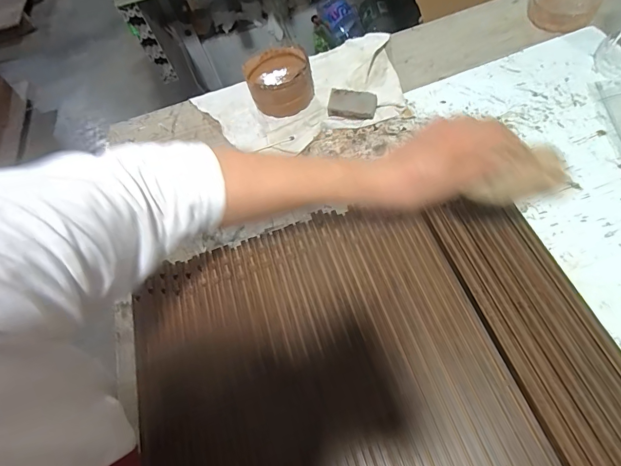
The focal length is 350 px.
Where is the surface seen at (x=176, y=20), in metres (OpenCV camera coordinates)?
(-0.484, -0.773, 1.341)

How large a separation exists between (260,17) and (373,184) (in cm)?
139.5

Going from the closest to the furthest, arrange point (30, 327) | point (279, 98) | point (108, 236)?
point (30, 327), point (108, 236), point (279, 98)

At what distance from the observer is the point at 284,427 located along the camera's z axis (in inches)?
12.65

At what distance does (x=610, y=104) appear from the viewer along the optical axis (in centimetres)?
49.1

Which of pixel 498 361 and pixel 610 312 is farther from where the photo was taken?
pixel 610 312

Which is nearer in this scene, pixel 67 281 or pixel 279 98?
pixel 67 281

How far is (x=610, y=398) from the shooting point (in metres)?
0.29

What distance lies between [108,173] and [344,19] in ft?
4.09

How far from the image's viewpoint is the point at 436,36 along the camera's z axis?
62.8 centimetres

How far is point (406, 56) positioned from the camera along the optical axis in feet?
2.04

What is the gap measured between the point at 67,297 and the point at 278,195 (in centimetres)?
16.5

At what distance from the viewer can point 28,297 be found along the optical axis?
7.76 inches

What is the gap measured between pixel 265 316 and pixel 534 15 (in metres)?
0.68

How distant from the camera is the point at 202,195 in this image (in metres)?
0.28

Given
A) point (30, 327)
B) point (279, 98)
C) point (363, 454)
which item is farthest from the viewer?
point (279, 98)

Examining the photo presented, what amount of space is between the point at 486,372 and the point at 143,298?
0.37 m

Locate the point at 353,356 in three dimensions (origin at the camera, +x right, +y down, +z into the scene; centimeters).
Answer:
(4.3, 12.2, 34.4)

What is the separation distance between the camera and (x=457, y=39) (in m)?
0.61

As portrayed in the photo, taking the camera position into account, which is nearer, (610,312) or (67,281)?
(67,281)

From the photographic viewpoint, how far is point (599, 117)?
1.601 ft

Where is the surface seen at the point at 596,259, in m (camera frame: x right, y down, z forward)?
(0.333, 0.031, 0.396)

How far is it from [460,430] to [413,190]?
21.3 cm
